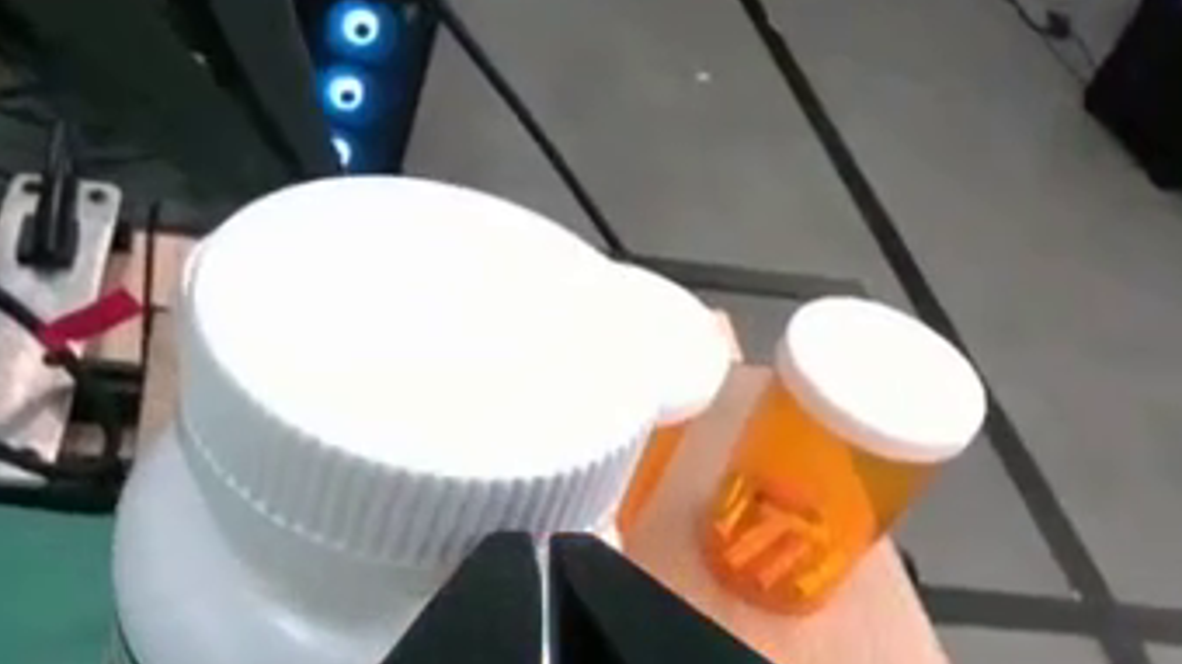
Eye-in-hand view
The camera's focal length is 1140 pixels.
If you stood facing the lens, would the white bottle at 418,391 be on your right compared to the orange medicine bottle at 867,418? Yes.
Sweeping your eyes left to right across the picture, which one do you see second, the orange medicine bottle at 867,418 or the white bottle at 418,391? The orange medicine bottle.
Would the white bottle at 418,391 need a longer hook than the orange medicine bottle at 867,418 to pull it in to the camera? No.
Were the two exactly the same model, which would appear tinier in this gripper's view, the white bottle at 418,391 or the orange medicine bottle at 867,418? The orange medicine bottle.
